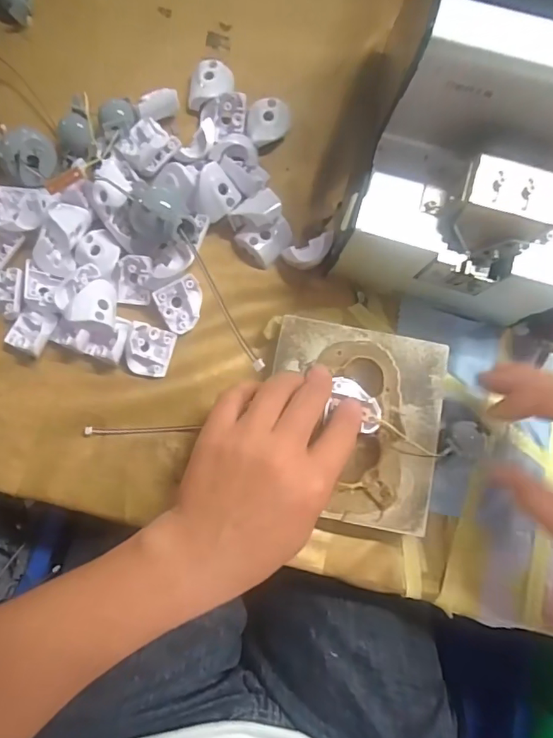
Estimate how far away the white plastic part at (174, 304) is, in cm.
32.5
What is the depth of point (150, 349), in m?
0.31
